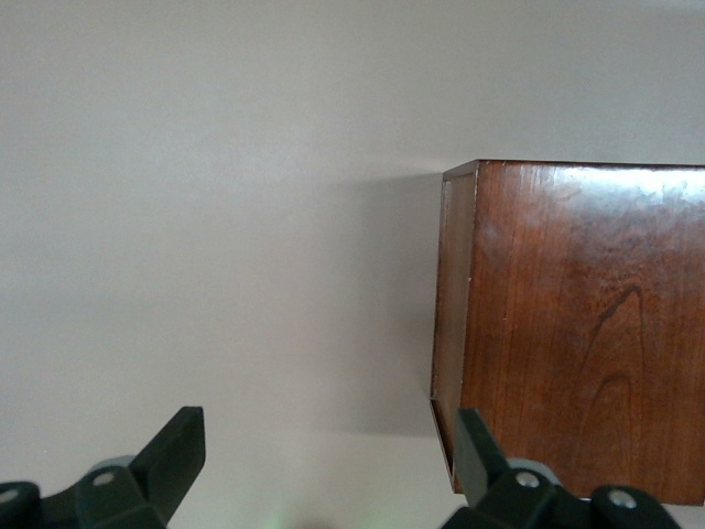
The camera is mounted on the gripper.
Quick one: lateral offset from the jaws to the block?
8.6 inches to the right
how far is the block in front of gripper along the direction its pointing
9.8 inches
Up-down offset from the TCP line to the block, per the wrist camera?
0.5 inches up
